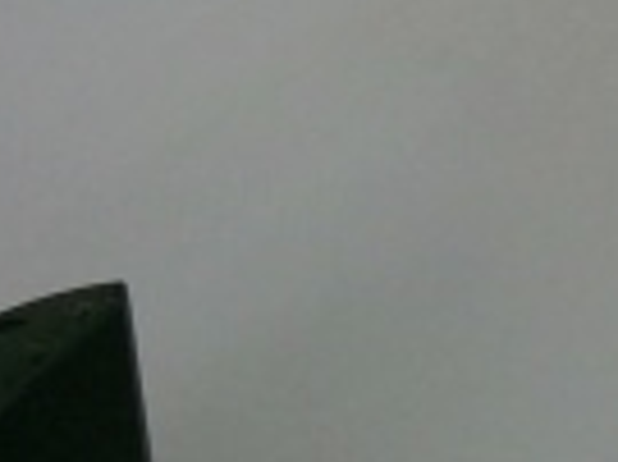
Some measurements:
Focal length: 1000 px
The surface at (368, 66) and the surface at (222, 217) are 2 in apart.
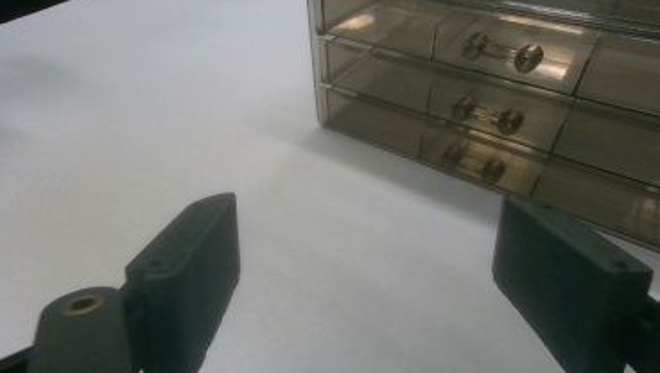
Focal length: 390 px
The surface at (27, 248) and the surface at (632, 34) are 13 in apart.
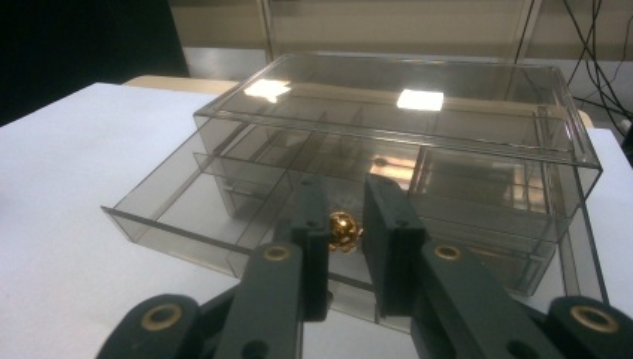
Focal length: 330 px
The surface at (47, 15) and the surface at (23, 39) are 4 in apart.
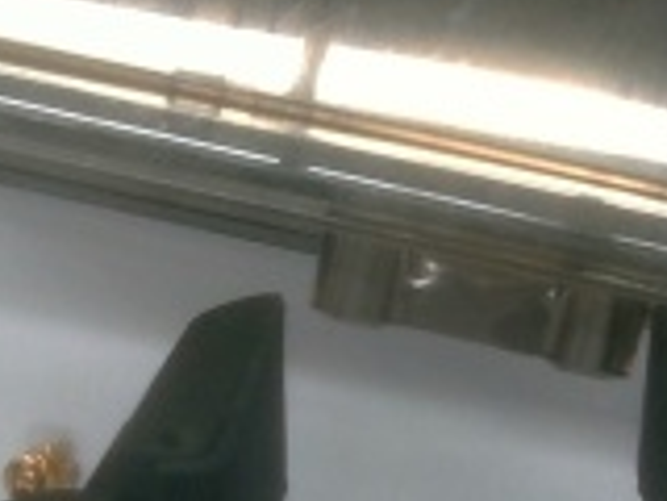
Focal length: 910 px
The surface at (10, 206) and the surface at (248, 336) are 5 in apart.
